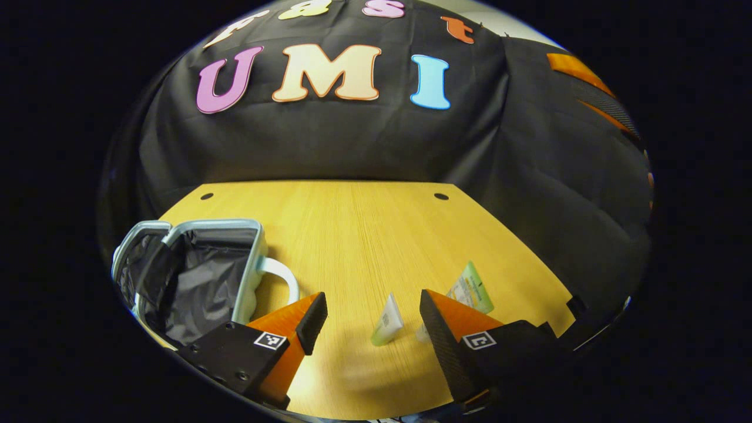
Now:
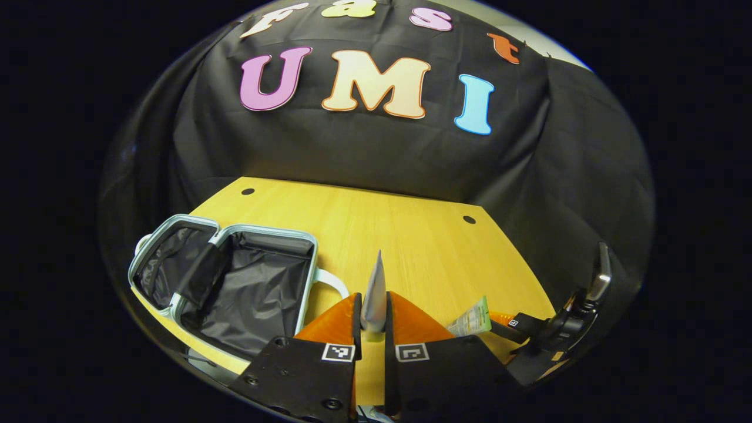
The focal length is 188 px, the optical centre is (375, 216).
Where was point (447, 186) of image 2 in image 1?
[412, 167]
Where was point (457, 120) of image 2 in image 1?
[413, 97]
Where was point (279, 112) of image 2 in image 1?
[232, 111]
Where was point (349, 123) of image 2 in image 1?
[301, 112]
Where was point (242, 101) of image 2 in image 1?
[198, 106]
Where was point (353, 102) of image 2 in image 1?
[304, 91]
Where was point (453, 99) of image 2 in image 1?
[408, 78]
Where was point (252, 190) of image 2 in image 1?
[211, 194]
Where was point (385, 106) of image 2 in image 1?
[336, 90]
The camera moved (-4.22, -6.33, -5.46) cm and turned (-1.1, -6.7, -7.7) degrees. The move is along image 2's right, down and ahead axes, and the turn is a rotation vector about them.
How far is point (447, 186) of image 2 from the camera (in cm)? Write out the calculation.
In image 1: (412, 167)
Lens distortion: too large to triangulate
Depth by eye ~ 72.5 cm
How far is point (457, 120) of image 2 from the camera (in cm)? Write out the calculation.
In image 1: (413, 97)
Lens distortion: too large to triangulate
Depth by eye ~ 55.8 cm
